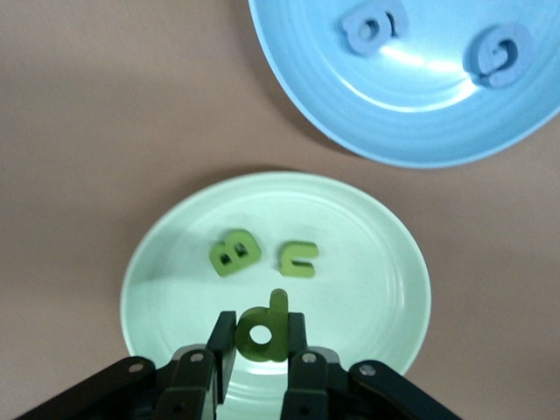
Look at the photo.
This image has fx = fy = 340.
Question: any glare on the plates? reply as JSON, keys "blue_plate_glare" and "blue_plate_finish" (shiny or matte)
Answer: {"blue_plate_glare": true, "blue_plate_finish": "shiny"}

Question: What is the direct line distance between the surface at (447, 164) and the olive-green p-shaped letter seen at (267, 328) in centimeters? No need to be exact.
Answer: about 13 centimetres

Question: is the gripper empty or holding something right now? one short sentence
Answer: It's holding a green letter-shaped piece between its black fingers.

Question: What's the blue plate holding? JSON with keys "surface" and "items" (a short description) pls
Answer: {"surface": "blue plate", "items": "blue letter-shaped pieces"}

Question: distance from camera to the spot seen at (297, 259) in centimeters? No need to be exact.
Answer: about 23 centimetres

